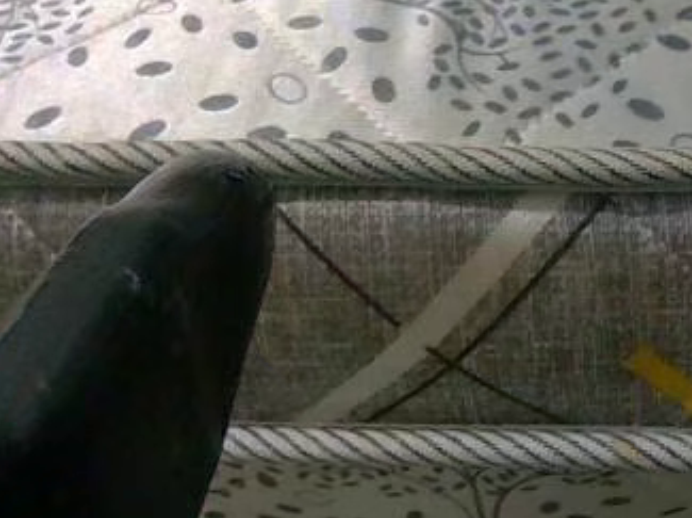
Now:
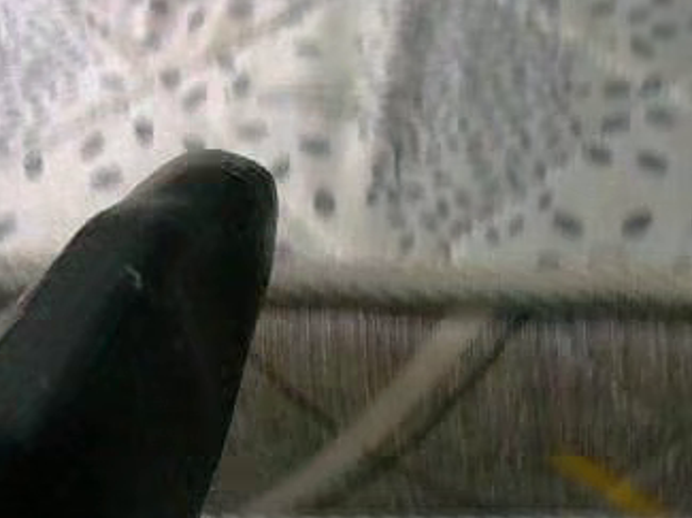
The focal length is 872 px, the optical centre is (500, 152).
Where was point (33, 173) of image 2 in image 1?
[76, 62]
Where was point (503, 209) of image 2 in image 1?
[575, 93]
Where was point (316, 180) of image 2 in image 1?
[374, 68]
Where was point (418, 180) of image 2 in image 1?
[482, 65]
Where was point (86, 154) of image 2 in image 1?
[131, 44]
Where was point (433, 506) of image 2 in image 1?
[499, 412]
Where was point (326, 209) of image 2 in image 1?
[386, 95]
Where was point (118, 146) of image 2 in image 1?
[164, 36]
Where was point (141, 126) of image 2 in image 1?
[188, 18]
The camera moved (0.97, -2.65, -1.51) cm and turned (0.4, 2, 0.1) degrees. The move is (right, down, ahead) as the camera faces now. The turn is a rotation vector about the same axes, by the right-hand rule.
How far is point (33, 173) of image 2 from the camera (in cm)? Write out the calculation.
In image 1: (76, 62)
Lens distortion: small
Corrected for the turn = (76, 62) rotated by (-0.4, -2, -0.1) degrees = (38, 67)
Parallax in y = 67 - 173 = -106 px
Pixels from centre = 67 - 152 = -85 px
Depth = (focal length × move down - pixels from centre × move ahead) / parallax = (872 × (-2.65) - (-85) × (-1.51)) / (-106) = (-2310.8 - 128.35) / (-106) = -2439.15 / (-106) = 23.0 cm
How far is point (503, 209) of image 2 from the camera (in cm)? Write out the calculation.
In image 1: (575, 93)
Lens distortion: small
Corrected for the turn = (575, 93) rotated by (-0.4, -2, -0.1) degrees = (544, 99)
Parallax in y = 99 - 209 = -110 px
Pixels from centre = 99 - 152 = -53 px
Depth = (focal length × move down - pixels from centre × move ahead) / parallax = (872 × (-2.65) - (-53) × (-1.51)) / (-110) = (-2310.8 - 80.03) / (-110) = -2390.83 / (-110) = 21.7 cm
